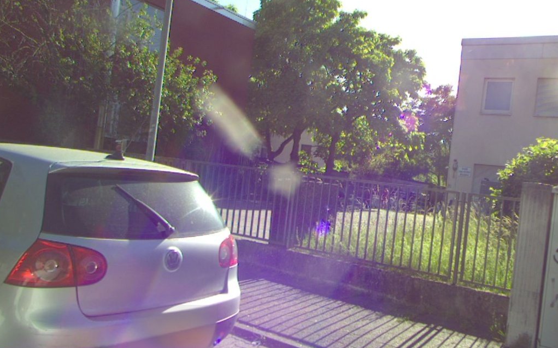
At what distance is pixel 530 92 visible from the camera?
69.6 ft

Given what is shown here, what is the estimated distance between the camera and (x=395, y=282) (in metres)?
6.49

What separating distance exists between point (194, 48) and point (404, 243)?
66.2 ft

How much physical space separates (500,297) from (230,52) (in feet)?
77.1

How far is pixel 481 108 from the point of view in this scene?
2252 cm

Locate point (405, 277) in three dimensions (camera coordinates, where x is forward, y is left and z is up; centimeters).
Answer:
(642, -155, -122)

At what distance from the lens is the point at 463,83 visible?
23.0 m

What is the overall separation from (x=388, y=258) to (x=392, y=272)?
43 cm

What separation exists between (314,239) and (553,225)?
3.69 metres

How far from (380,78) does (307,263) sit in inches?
945

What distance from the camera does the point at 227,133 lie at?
2795 cm

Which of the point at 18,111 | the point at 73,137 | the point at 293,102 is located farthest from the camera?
the point at 293,102

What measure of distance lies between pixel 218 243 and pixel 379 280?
3.55 metres

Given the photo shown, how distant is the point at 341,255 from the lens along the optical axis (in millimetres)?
7110

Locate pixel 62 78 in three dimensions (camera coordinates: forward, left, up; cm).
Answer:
(1744, 647, 277)

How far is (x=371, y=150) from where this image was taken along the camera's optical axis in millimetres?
38393

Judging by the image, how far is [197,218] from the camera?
12.0ft

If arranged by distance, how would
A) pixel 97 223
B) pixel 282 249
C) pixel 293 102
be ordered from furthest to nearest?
1. pixel 293 102
2. pixel 282 249
3. pixel 97 223

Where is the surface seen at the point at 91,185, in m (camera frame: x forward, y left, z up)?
(3.26, 1.06, -0.06)

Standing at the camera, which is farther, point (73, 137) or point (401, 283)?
point (73, 137)

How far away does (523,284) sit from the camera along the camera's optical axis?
4923 millimetres

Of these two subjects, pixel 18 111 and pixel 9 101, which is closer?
pixel 9 101
